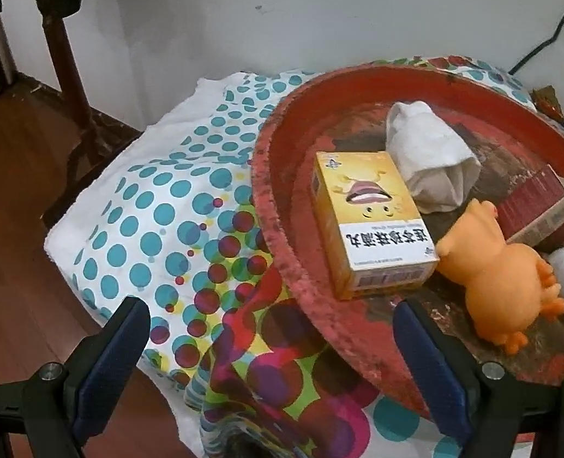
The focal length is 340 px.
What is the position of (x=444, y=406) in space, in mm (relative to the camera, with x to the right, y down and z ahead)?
(41, 45, 69)

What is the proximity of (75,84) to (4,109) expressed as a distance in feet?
4.596

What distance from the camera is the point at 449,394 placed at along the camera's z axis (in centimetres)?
6.9

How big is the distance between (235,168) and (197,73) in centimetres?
49.5

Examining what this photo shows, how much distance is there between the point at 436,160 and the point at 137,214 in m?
0.300

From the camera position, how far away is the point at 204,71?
715 millimetres

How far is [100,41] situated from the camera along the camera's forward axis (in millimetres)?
858

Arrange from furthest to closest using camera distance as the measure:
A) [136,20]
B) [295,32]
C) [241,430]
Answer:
[136,20]
[295,32]
[241,430]

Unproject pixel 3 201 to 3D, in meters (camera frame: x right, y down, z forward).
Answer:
(-1.117, -0.091, 1.002)

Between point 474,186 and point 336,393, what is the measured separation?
0.197 m

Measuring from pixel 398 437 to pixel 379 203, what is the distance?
125 millimetres

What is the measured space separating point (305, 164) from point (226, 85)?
0.411 metres

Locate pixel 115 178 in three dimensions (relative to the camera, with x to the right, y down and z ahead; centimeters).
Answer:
(-22.1, -6.5, 40.3)

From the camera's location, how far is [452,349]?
0.259ft

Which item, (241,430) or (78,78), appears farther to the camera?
(78,78)

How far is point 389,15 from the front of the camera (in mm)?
417

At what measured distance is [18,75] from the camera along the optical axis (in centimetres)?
162.4

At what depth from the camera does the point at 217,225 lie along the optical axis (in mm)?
344

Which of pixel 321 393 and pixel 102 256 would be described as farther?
pixel 102 256

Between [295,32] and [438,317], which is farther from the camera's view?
[295,32]

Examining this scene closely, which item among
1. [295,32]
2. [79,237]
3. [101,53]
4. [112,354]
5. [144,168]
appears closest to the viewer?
[112,354]

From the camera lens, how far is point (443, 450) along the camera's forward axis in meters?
0.125

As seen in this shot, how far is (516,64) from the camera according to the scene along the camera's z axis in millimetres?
352
